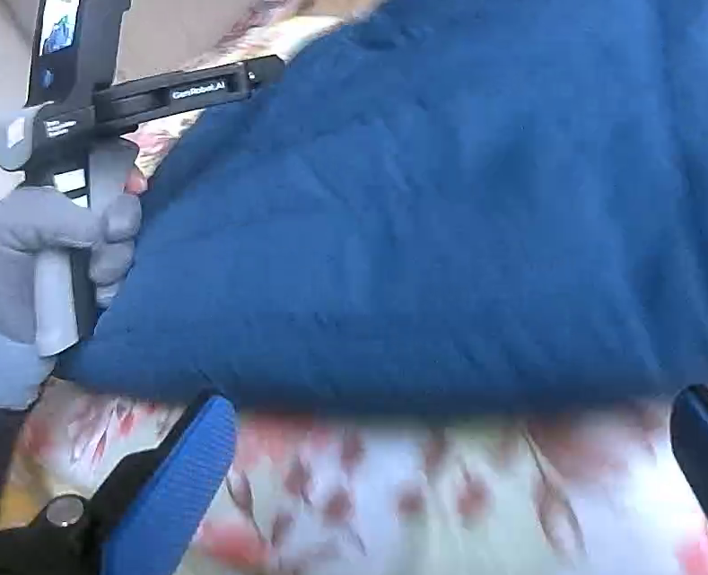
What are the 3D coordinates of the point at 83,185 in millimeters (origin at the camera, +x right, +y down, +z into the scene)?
(-142, -49, 260)

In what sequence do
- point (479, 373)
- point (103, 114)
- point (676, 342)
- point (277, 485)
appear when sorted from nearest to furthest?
point (676, 342) → point (479, 373) → point (277, 485) → point (103, 114)

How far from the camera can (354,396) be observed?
0.19 meters

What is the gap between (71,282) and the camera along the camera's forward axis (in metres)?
0.27

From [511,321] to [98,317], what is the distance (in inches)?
9.28

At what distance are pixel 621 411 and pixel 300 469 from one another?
117 mm

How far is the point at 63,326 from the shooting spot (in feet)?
0.90

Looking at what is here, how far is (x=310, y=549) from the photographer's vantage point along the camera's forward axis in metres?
0.18

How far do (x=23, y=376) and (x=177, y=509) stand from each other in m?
0.22

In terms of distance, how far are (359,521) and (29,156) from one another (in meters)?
0.21

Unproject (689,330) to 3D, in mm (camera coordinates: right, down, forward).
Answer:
(87, 13, 126)

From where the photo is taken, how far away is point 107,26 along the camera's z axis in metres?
0.24

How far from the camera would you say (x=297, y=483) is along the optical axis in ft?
0.65

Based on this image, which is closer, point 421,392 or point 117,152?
point 421,392

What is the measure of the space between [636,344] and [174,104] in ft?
0.78

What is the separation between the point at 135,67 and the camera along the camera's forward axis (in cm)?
183.9

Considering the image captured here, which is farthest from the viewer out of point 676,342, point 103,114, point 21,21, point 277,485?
point 21,21

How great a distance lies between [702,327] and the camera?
12.4cm

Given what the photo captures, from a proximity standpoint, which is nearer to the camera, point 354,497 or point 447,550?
point 447,550

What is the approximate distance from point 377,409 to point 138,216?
0.18m

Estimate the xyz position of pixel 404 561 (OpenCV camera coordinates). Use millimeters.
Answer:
(12, 84, 155)

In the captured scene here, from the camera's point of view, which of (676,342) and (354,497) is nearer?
(676,342)

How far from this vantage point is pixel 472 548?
145 millimetres
